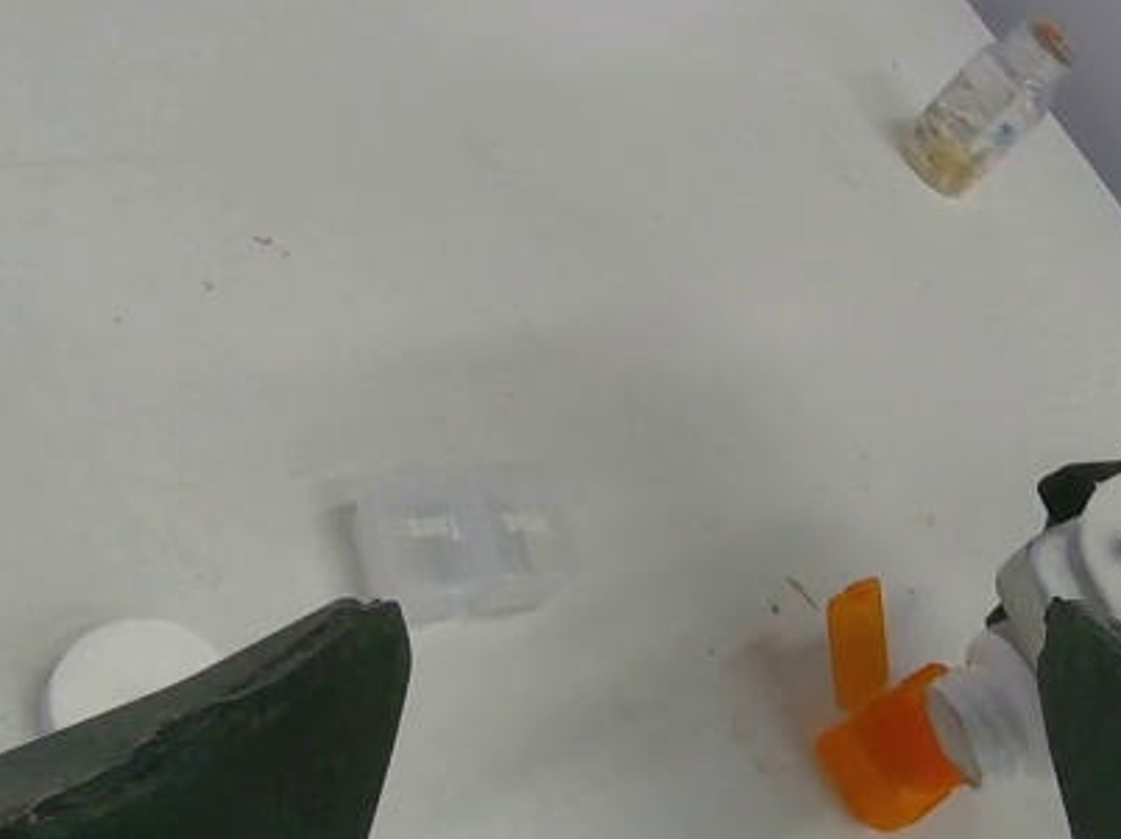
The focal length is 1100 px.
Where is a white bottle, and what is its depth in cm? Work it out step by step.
Position in the image: (1002, 93)
Endpoints: (961, 73), (1023, 134)
Apparent size = √((1023 − 961)² + (134 − 73)²) = 87 px
Actual size ≈ 4.7 cm
Depth = focal length × actual size / apparent size = 1100 × 4.7 / 87 = 59.4 cm
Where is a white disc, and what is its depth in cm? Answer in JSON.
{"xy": [140, 656], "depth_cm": 26.4}
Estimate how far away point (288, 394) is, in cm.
32.4
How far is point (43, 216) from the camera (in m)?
0.309
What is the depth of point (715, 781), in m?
0.339
